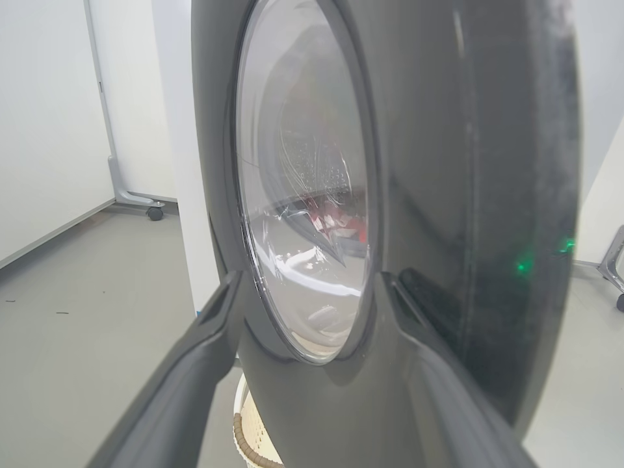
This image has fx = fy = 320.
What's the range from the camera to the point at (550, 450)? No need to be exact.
That's 532 mm.
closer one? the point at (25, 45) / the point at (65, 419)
The point at (65, 419) is closer.
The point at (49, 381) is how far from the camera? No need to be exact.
Depth: 592 mm.
